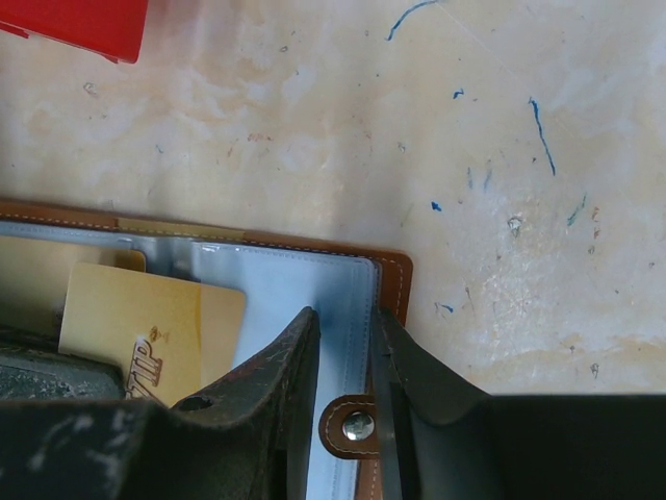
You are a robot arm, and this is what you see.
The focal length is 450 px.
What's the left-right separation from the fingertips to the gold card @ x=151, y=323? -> 6.4 centimetres to the left, roughly.
